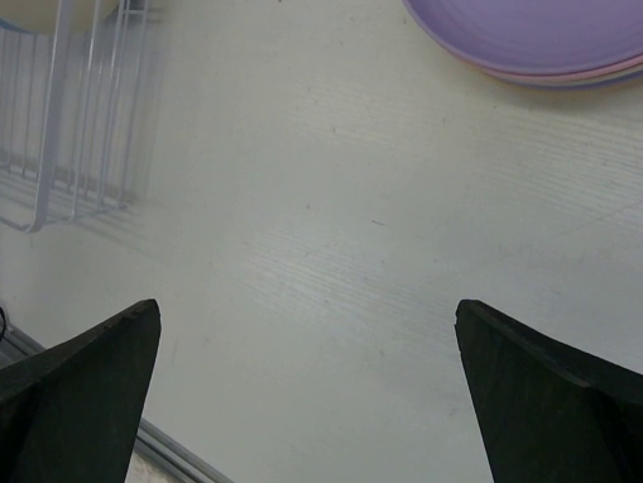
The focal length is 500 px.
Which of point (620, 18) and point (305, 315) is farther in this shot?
point (305, 315)

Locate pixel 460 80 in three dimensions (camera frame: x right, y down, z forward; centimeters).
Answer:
(9.6, -11.1, 34.3)

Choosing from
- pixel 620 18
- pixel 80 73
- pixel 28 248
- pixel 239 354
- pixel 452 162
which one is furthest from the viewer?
pixel 28 248

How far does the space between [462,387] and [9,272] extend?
1.909ft

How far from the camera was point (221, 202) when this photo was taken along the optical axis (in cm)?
45.1

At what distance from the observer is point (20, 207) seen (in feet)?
2.00

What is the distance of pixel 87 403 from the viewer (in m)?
0.10

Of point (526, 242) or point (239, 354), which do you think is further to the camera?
point (239, 354)

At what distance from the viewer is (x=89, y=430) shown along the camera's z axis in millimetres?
101

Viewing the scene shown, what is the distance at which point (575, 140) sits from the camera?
1.015 feet

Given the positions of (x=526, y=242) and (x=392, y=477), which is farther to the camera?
(x=392, y=477)

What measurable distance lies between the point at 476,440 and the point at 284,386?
0.16m

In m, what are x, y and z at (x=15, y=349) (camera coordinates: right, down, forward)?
(-0.388, 0.137, 0.618)

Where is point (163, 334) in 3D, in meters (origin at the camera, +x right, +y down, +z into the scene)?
(-0.159, 0.093, 0.496)

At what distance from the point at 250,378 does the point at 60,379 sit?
0.37m

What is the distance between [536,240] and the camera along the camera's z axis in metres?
0.32

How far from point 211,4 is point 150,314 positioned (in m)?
0.39

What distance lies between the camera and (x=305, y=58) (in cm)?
40.2

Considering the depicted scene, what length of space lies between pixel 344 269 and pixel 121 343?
0.28 meters

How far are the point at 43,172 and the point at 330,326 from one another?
273 millimetres

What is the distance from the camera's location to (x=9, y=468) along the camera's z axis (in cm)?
7.5

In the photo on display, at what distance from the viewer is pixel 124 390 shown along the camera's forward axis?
0.12 metres

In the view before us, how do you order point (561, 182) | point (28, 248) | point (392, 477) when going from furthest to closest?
point (28, 248) > point (392, 477) > point (561, 182)
